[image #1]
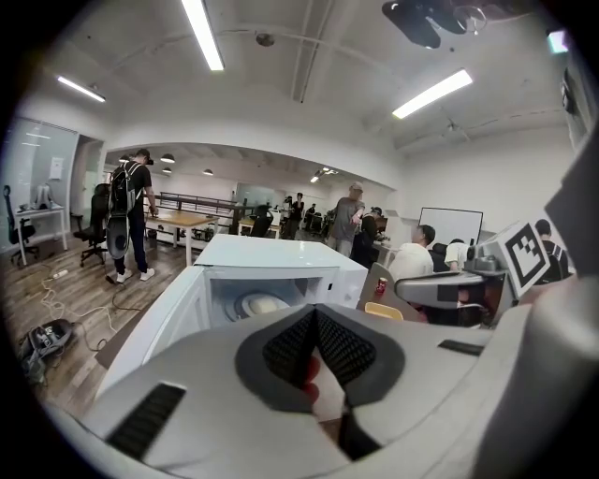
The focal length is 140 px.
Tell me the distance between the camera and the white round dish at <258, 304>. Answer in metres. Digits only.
0.42
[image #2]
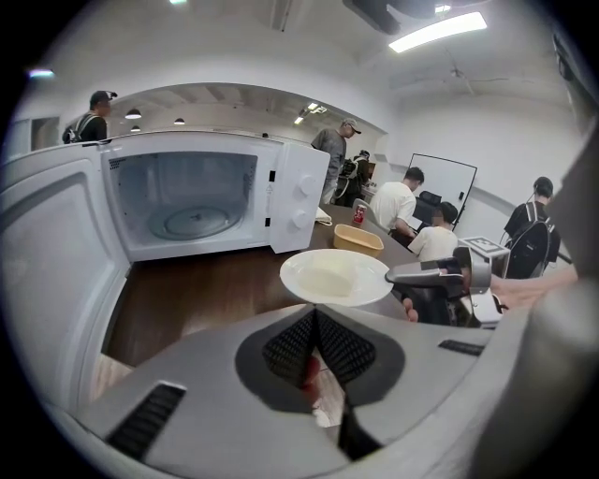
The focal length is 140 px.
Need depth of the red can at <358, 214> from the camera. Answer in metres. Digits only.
0.66
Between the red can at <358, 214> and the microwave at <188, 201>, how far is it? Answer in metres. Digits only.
0.69
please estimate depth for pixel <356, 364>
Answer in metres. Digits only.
0.06
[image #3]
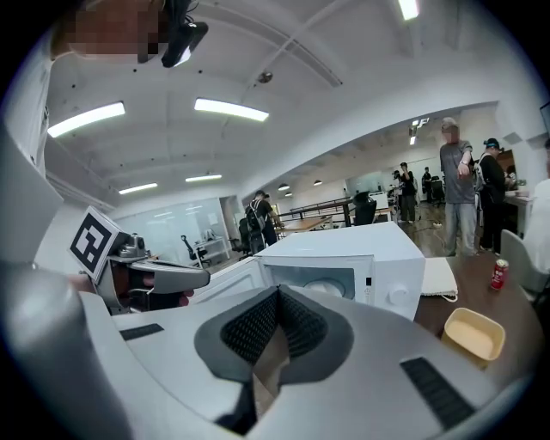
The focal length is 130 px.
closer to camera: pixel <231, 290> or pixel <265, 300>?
pixel <265, 300>
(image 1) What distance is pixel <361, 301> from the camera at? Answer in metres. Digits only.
0.64
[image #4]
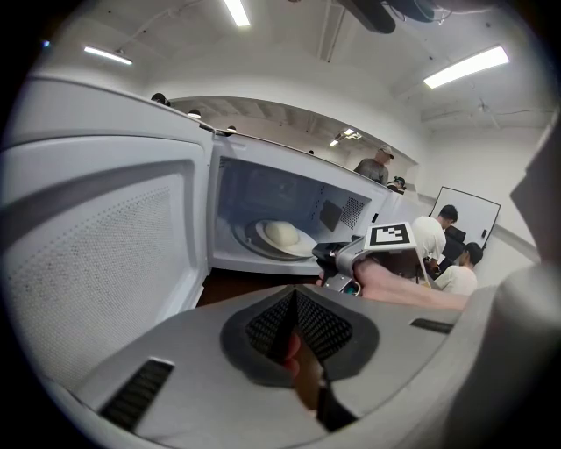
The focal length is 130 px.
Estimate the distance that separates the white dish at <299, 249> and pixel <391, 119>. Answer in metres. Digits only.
2.89
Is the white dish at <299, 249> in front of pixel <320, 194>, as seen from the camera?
yes
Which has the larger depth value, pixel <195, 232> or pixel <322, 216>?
pixel <322, 216>
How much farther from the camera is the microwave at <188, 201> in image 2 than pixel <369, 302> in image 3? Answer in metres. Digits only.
0.12
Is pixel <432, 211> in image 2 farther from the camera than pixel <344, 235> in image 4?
yes
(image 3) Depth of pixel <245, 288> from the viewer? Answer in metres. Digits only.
0.37
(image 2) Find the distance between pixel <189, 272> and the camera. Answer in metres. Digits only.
0.24
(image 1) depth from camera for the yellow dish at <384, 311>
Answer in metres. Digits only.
0.54
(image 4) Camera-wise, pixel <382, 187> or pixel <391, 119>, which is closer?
pixel <382, 187>
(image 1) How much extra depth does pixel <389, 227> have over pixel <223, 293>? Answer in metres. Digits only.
2.65
